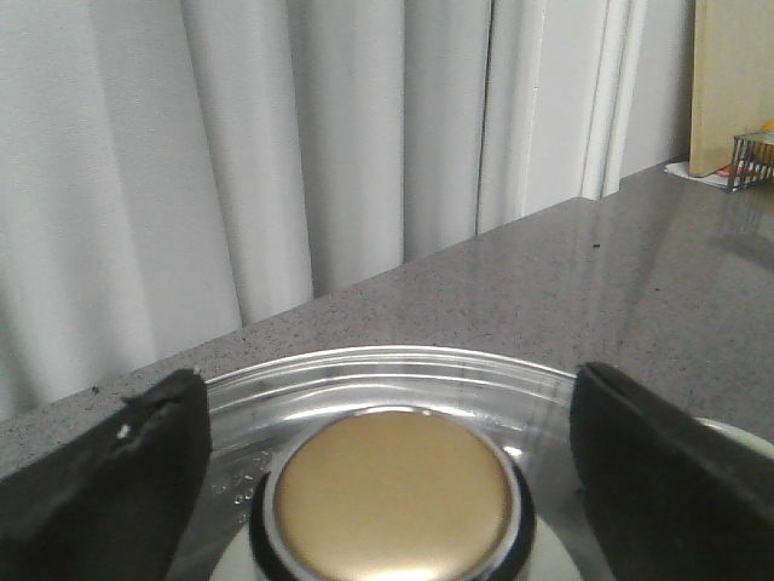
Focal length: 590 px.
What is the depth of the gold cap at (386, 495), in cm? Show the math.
True span ≈ 3.6 cm
Edge pixels: (275, 495), (512, 495)
Span in the image = 512 − 275 = 237 px
Depth = focal length × true span / span in the image = 590 × 3.6 / 237 = 9.0 cm
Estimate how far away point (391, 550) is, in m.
0.082
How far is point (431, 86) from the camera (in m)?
0.590
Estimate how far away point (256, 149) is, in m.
0.465
